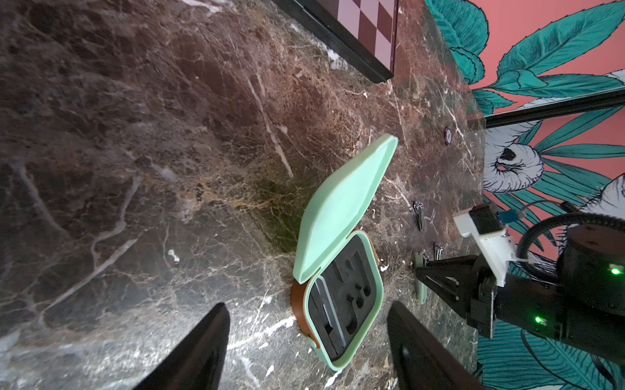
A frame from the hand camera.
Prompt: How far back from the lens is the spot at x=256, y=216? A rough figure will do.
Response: 18 cm

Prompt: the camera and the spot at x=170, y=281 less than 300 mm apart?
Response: yes

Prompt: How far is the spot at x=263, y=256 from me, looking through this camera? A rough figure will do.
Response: 18 cm

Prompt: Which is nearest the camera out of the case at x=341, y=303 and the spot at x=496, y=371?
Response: the case at x=341, y=303

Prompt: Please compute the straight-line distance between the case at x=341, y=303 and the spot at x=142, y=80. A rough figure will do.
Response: 24 cm

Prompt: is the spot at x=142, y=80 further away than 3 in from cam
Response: yes

